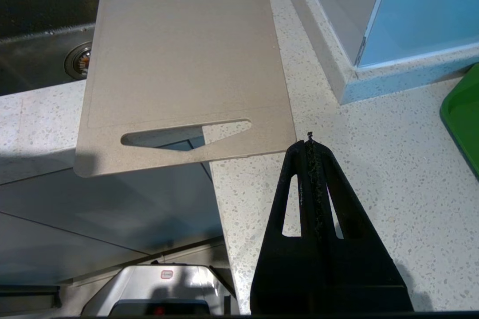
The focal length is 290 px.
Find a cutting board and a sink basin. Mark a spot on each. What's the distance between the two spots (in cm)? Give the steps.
Cutting board: at (186, 71), depth ≈ 37.1 cm
Sink basin: at (44, 27), depth ≈ 65.7 cm
Difference in the image plane ≈ 46.7 cm
Depth difference = 65.7 − 37.1 = 28.6 cm
Straight-line distance = √(difference in the image plane² + depth difference²) = √(46.7² + 28.6²) = 54.8 cm
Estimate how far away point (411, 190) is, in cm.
31.2
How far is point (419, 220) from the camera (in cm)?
29.8
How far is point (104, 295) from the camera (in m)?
0.838
